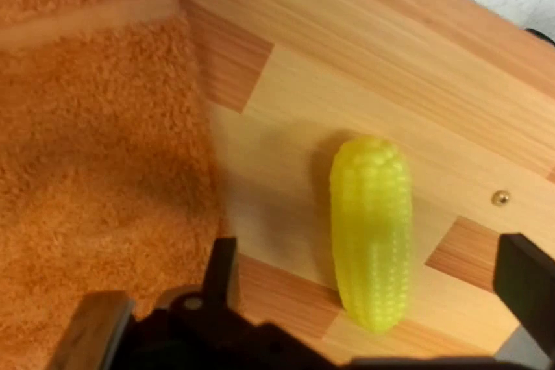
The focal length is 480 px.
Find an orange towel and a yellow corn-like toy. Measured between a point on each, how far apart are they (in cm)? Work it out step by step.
Orange towel: pixel (44, 162), depth ≈ 18.1 cm
Yellow corn-like toy: pixel (370, 234), depth ≈ 19.9 cm
Offset in the image plane ≈ 13.0 cm
Depth offset = 19.9 - 18.1 = 1.8 cm
Straight-line distance = √(offset in the image plane² + depth offset²) = √(13.0² + 1.8²) = 13.1 cm
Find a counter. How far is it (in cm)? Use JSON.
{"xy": [446, 123], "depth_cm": 20.8}
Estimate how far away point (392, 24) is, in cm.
18.8
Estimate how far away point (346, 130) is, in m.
0.206
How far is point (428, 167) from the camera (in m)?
0.217
